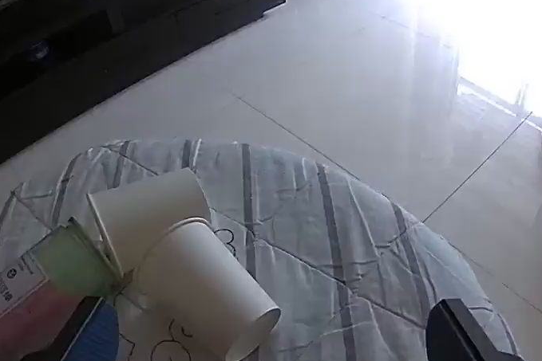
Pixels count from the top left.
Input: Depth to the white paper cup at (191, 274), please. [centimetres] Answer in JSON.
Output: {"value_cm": 32.7}
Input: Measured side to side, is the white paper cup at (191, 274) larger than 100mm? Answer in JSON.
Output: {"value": false}
